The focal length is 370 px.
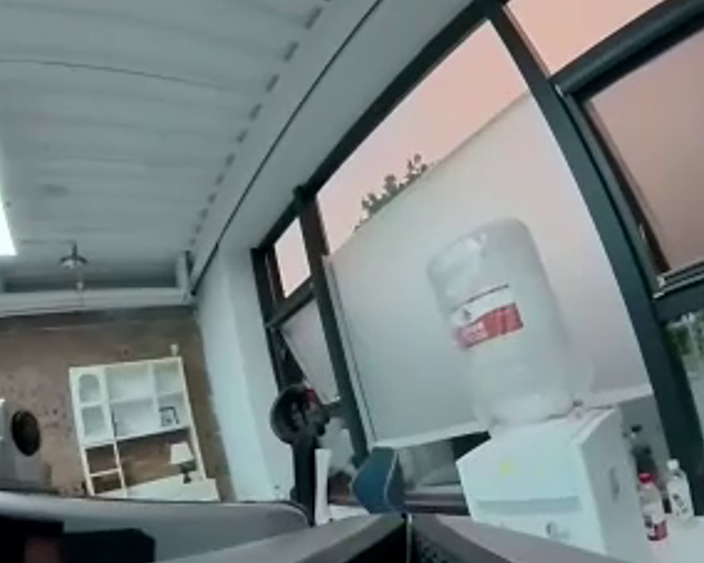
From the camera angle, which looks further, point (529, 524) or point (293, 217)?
point (293, 217)

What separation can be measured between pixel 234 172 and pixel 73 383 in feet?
7.347

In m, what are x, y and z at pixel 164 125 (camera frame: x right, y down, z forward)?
(-1.136, -0.951, 2.170)

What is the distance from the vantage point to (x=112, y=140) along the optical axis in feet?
6.943

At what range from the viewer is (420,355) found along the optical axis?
180.8cm

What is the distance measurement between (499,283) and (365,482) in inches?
48.07

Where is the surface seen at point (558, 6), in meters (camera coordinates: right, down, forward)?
(0.757, -1.125, 1.195)

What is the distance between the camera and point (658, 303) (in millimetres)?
886

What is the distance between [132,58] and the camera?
1.690 m

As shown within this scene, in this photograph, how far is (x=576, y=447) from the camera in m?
0.527

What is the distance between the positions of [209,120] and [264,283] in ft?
4.765

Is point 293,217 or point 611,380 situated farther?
point 293,217

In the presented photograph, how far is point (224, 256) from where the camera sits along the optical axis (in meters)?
3.280

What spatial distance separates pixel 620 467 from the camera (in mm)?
598

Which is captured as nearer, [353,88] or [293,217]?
[353,88]

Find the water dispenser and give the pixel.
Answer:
(568, 474)

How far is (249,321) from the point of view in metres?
3.132

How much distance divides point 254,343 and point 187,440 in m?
1.168
